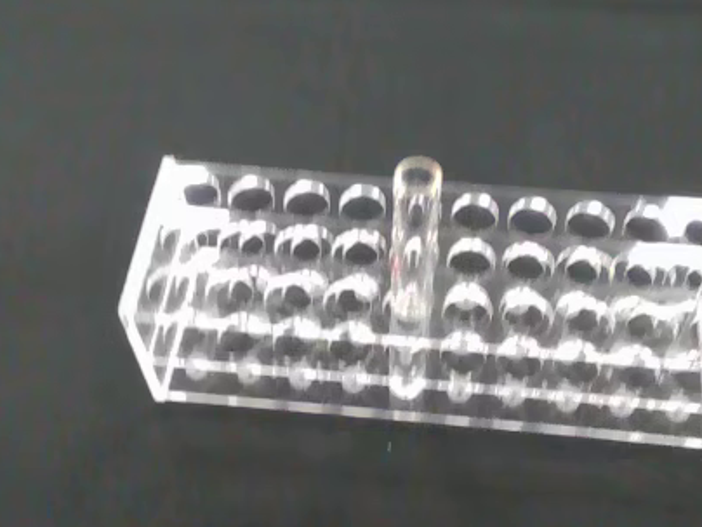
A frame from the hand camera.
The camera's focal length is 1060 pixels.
[request] Not the pixel distance, the real one: how far is the tube at pixel [414, 239] from pixel [145, 466]? Tell me briefly.
[reply] Straight line: 6.3 inches.
[request] How far into the scene is pixel [99, 350], counting from the camera? Answer in a sentence.
[reply] That's 19.4 inches.
[request] Please tell me whether the tube at pixel [414, 239] or pixel [655, 237] is farther from the camera. Answer in a sentence.
[reply] Pixel [655, 237] is more distant.
[request] how far is pixel [188, 456] from pixel [298, 225] in real life
Tell me briefly.
[reply] About 4.4 inches, straight-line.
[request] What's the distance from my viewpoint to pixel [145, 466]? Tell me briefly.
[reply] Depth: 18.1 inches.
